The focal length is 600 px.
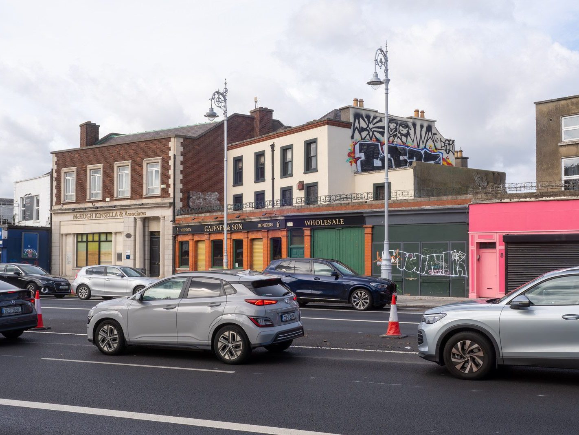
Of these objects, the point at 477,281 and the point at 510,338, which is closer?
the point at 510,338

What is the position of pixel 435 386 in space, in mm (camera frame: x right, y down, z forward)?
(1972, 2284, 8188)

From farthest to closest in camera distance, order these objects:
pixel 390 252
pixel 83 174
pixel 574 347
1. pixel 83 174
2. pixel 390 252
3. pixel 574 347

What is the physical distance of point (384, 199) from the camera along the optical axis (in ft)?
89.6

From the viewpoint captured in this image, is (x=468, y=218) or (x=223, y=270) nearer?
(x=223, y=270)

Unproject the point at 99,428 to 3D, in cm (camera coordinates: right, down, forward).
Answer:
(-198, 219, 628)

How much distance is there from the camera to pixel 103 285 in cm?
2438

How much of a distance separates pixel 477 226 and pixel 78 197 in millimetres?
29304

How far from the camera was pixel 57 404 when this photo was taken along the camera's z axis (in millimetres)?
7250

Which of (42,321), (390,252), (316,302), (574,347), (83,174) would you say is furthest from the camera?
(83,174)

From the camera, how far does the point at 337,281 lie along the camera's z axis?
1967cm

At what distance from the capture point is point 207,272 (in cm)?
1057

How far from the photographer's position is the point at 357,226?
92.9 feet

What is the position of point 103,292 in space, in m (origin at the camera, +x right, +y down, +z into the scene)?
(-7.50, 3.03, 24.33)

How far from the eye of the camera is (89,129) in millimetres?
46500

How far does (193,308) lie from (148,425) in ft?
12.5

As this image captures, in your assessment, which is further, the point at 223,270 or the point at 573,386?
the point at 223,270

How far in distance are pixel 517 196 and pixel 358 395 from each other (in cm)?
1846

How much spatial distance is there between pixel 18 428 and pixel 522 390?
19.9 ft

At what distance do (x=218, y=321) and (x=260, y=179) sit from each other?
89.8 ft

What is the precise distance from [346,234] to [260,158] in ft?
35.1

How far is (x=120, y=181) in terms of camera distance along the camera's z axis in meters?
41.2

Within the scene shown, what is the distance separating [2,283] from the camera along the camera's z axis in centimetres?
1305
